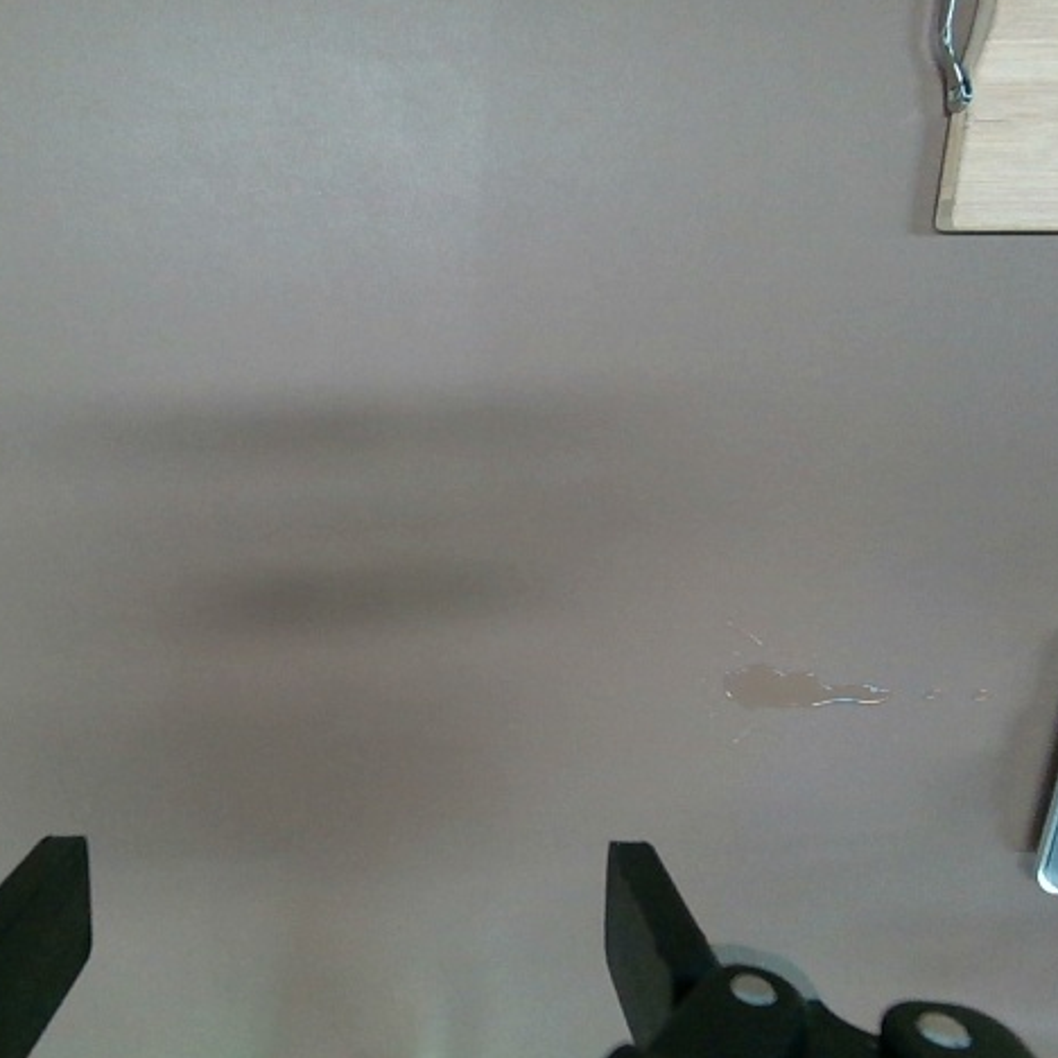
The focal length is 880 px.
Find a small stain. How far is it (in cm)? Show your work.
Pixel: (758, 688)
Endpoints: (724, 686), (873, 686)
Span in the image = 873 − 724 = 149 px
Actual span ≈ 10.0 cm
Depth = focal length × actual span / span in the image = 880 × 10.0 / 149 = 59.1 cm
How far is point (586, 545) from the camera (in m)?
0.524
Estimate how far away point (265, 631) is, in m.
0.528
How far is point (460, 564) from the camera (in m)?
0.523
